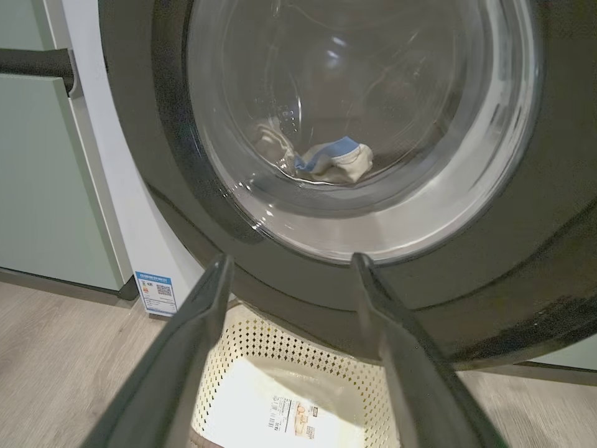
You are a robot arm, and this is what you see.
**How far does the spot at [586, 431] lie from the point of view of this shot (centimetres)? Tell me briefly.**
That's 53.6cm.

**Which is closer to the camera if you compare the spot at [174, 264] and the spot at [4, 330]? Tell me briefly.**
That's the spot at [174, 264].

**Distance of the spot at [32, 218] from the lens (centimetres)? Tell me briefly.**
I'd say 48.7cm.

